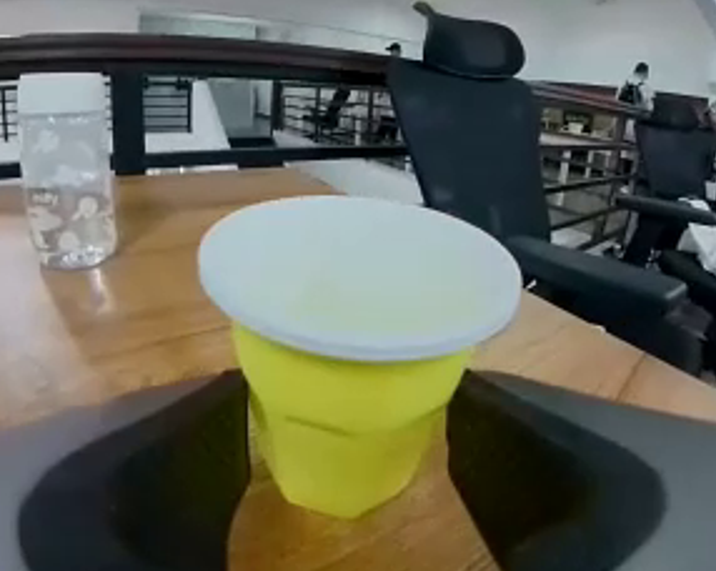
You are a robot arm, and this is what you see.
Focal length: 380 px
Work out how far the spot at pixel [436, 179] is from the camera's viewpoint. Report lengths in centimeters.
69.7
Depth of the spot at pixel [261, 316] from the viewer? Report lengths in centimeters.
7.1
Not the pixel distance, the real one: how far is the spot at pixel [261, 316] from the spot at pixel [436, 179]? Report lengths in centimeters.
68.1
